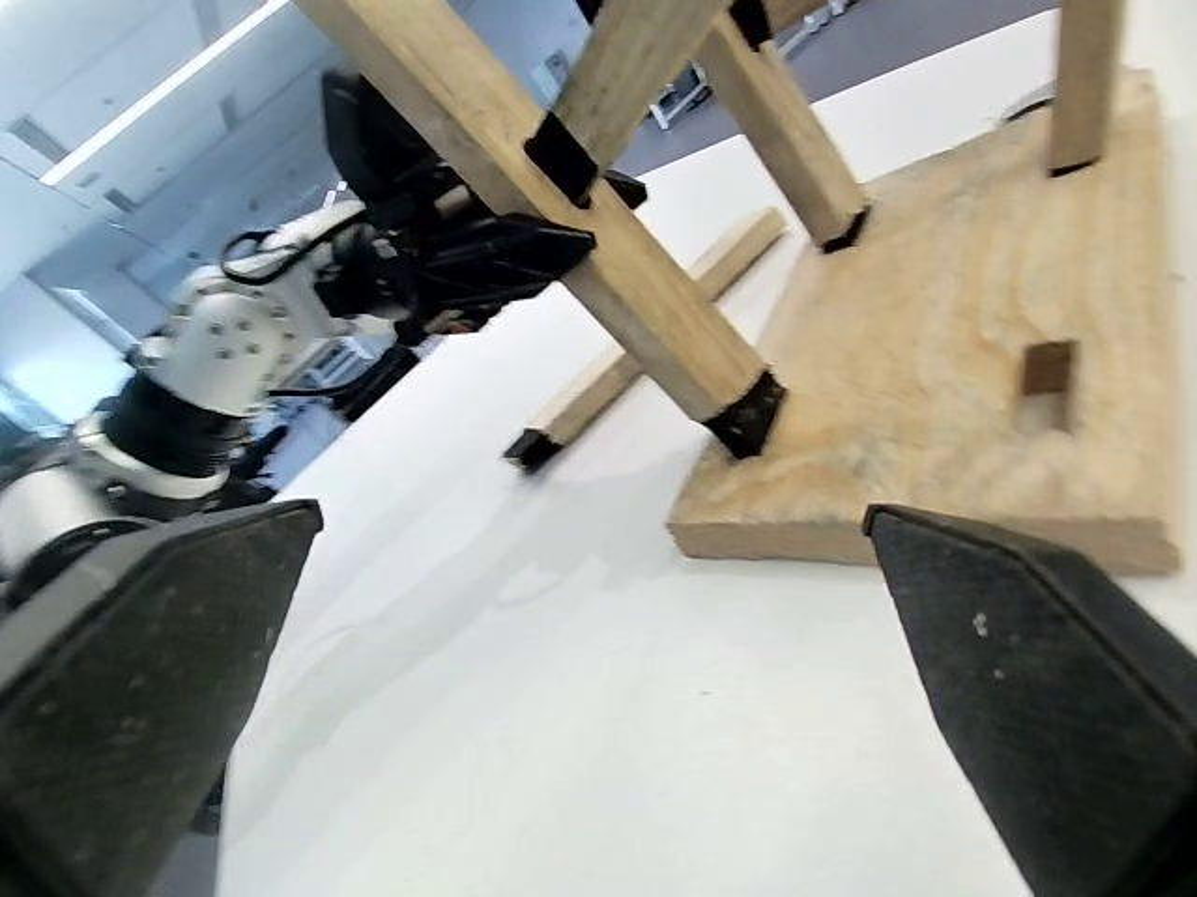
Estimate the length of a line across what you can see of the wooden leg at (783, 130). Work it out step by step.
Actual span: about 3.0 cm
Endpoints: (755, 148), (812, 113)
Apparent span = sqrt((812 - 755)^2 + (148 - 113)^2) = 67 px
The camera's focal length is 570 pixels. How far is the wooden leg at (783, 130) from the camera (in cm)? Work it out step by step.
Depth = focal length * actual span / apparent span = 570 * 3.0 / 67 = 25.5 cm
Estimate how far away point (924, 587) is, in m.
0.08
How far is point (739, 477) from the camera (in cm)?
21.0
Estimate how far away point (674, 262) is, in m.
0.22
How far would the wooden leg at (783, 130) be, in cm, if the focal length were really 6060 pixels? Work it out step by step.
Depth = focal length * actual span / apparent span = 6060 * 3.0 / 67 = 271.3 cm
